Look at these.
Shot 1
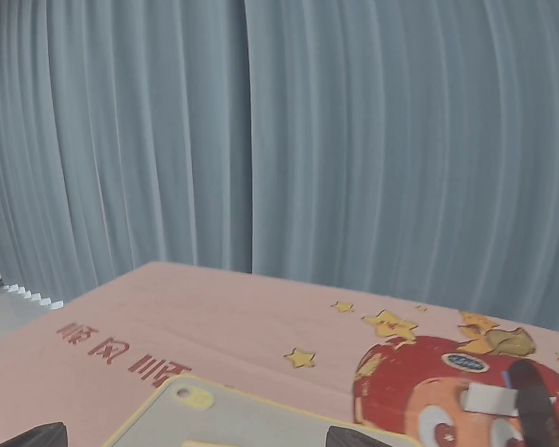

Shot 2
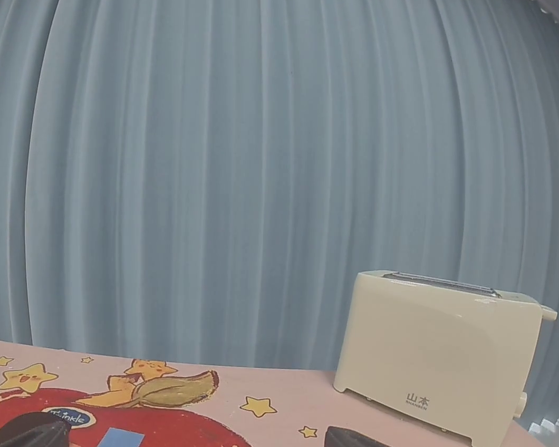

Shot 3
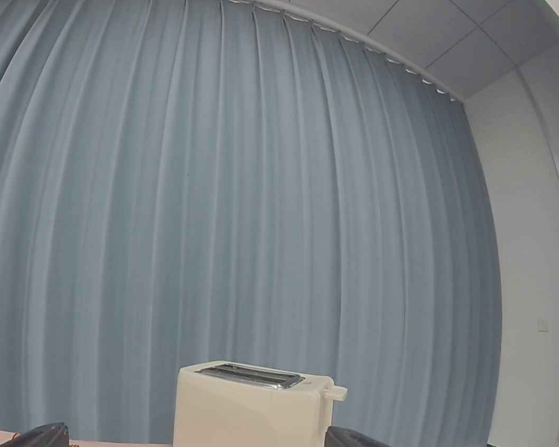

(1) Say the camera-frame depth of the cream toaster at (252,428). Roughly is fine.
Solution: 28 cm, roughly.
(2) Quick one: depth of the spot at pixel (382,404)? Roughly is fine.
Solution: The camera is 114 cm from the spot at pixel (382,404).
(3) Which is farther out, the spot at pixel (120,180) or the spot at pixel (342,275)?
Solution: The spot at pixel (342,275) sits farther back.
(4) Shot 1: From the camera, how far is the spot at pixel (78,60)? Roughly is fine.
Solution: I'd say 118 cm.
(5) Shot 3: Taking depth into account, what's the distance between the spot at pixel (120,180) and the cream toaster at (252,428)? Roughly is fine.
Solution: About 94 cm, straight-line.
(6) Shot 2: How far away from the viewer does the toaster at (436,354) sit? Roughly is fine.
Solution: It's roughly 26 cm from the lens.
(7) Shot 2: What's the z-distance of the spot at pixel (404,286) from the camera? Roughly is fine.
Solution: 30 cm or so.
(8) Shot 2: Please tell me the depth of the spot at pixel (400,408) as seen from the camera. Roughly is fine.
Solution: About 27 cm from the camera.
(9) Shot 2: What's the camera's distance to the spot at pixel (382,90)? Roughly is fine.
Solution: I'd say 96 cm.
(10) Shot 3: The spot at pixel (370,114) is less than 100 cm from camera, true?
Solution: No.
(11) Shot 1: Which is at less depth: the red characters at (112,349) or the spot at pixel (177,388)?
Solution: The closer one is the spot at pixel (177,388).
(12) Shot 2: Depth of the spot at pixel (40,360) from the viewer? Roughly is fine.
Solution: Estimated at 26 cm.
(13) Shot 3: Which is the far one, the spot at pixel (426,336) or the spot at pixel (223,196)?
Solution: The spot at pixel (426,336), I'd say.
